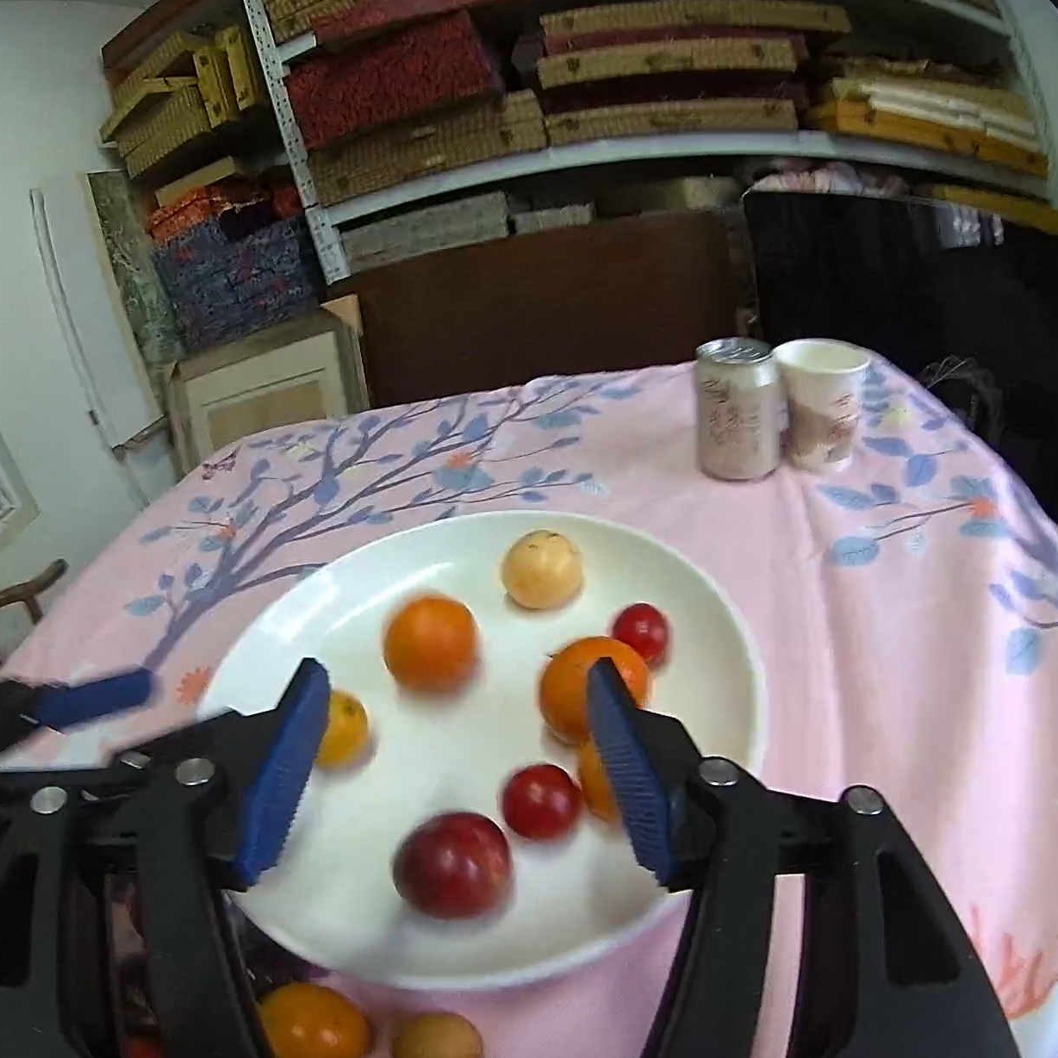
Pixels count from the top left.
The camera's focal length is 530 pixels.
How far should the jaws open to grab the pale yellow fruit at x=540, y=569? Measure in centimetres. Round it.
Just about 4 cm.

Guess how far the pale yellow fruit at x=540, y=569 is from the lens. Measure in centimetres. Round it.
Depth: 27 cm.

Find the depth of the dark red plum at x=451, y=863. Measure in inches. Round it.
6 in, roughly.

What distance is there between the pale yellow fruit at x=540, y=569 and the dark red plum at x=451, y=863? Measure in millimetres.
Approximately 160 mm.

